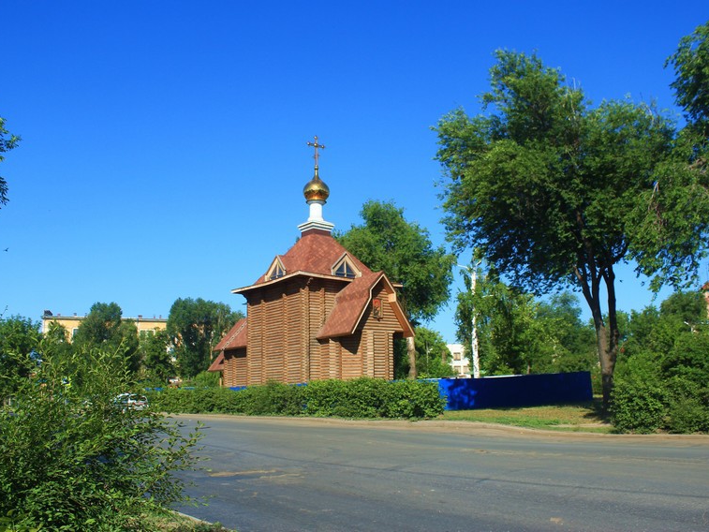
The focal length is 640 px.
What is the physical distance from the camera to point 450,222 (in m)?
27.9

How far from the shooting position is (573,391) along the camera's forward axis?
39723 mm

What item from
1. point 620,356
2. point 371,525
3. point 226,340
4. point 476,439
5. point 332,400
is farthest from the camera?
point 226,340

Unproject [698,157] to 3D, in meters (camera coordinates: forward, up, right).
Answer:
(20.44, 3.41, 10.83)

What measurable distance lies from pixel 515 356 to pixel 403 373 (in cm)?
1397

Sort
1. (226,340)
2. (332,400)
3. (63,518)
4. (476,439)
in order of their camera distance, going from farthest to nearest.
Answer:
1. (226,340)
2. (332,400)
3. (476,439)
4. (63,518)

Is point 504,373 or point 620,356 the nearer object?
point 620,356

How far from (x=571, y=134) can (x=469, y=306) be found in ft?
89.2

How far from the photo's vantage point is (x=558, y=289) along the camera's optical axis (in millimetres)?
27895

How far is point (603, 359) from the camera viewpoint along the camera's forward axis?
82.8ft

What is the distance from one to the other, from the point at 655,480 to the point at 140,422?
7615 mm

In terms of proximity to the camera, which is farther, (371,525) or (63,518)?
(371,525)

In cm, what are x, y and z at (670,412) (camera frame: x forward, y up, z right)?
(1712, -387, 834)

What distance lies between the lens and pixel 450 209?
2730 centimetres

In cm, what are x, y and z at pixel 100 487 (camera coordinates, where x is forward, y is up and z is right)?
(479, -167, -191)

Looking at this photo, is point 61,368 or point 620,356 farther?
point 620,356

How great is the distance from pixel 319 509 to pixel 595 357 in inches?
2668

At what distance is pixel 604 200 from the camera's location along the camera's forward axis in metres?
22.3

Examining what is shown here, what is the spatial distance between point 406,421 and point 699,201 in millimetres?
12411

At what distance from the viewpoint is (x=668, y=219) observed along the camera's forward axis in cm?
1949

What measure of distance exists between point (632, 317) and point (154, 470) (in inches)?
2507

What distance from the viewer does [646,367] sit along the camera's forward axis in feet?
60.1

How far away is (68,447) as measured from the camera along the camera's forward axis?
4.61 meters
